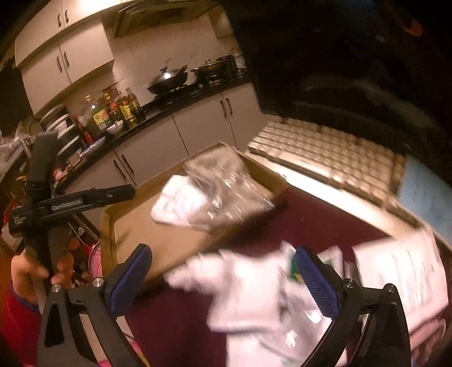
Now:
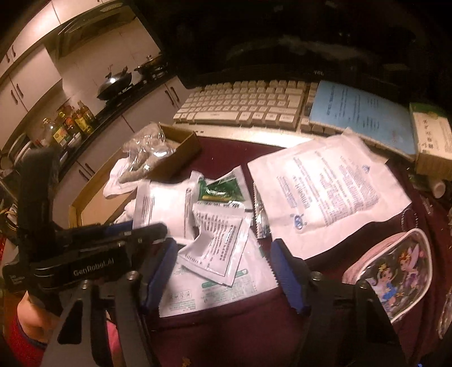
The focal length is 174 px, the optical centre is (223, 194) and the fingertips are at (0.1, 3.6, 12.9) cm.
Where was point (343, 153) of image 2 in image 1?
[423, 256]
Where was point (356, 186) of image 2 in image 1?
[424, 288]
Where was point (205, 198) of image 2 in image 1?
[295, 277]
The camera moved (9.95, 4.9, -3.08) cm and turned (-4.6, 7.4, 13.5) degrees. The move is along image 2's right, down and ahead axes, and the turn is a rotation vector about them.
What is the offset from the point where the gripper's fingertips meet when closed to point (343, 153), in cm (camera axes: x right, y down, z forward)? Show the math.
In image 1: (423, 256)
Lens distortion: too large to triangulate
Estimated depth ~ 14.0 cm
Right of the camera ~ 12.0 cm
Down from the camera ~ -4.0 cm
From the fingertips = (right, down, depth) - fingertips = (12.0, -4.0, 14.0) - (0.1, 3.6, 12.9) = (11.9, -7.6, 1.1) cm
Between the fingers? no
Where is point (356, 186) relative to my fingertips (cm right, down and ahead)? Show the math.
In image 1: (424, 288)
Lens distortion: too large to triangulate
Estimated depth ~ 11.9 cm
Right of the camera ~ 11.7 cm
Down from the camera ~ -0.7 cm
From the fingertips = (right, down, depth) - fingertips = (11.7, -0.7, 11.9) - (0.1, 3.6, 12.9) = (11.6, -4.3, -1.0) cm
Between the fingers? no
